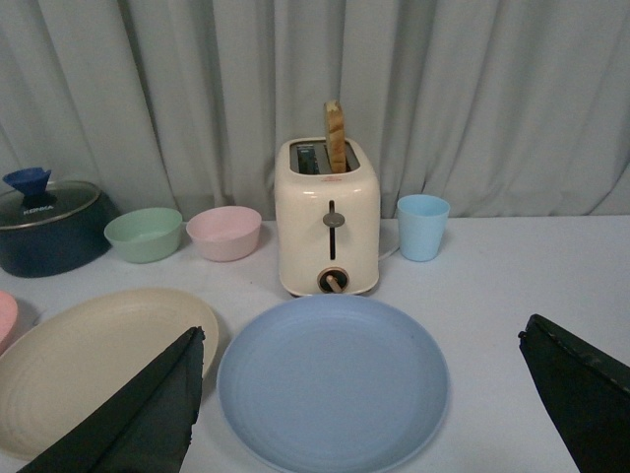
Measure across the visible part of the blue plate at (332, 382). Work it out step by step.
True size ≈ 22.0 cm
Edges: (218, 383), (448, 383)
Size in the image = 448 − 218 = 230 px
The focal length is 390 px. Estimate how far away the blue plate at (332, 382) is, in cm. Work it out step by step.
Distance from the camera = focal length × true size / size in the image = 390 × 22.0 / 230 = 37.3 cm
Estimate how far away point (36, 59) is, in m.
0.55
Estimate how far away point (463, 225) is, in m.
0.69
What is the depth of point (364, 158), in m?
0.53
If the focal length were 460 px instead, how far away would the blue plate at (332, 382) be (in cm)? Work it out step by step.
Distance from the camera = focal length × true size / size in the image = 460 × 22.0 / 230 = 44.0 cm
